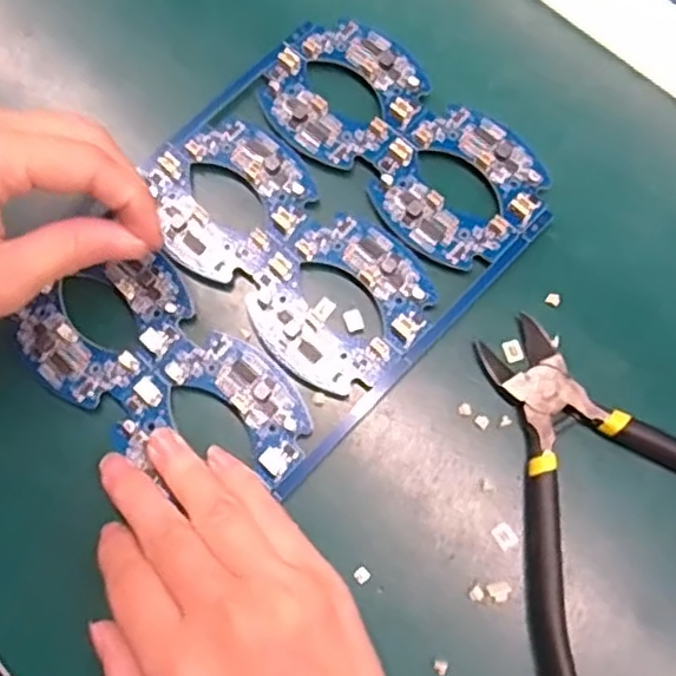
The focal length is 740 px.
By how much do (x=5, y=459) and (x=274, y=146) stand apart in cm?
16.4

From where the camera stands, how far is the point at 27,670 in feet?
0.842

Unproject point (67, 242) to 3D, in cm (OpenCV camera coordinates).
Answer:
(-9.0, -3.2, 24.0)

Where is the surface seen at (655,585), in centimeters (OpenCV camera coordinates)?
(11.1, 8.7, 26.7)

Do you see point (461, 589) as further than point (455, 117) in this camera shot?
No

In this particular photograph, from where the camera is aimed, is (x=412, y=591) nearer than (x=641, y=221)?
Yes

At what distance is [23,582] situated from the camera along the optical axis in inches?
10.47

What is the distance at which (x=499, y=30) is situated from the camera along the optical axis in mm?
336

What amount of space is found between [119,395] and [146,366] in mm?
15

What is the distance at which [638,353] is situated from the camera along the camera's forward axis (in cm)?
28.8

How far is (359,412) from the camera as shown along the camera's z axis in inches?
11.00

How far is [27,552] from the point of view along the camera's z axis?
268 millimetres

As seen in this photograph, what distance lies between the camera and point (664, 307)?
0.296m

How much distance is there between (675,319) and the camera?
11.57 inches

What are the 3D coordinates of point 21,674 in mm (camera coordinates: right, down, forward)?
(-111, 117, 257)

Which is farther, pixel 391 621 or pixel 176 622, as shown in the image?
pixel 391 621

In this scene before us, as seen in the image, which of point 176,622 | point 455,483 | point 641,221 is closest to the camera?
point 176,622

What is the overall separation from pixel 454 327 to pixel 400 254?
1.41 inches

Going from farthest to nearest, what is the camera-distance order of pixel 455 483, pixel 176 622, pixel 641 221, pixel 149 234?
pixel 641 221, pixel 455 483, pixel 149 234, pixel 176 622

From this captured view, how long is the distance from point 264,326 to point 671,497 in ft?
0.530

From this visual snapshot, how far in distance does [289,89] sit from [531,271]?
128 millimetres

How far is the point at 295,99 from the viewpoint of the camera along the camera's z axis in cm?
31.1

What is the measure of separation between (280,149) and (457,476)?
0.491 ft
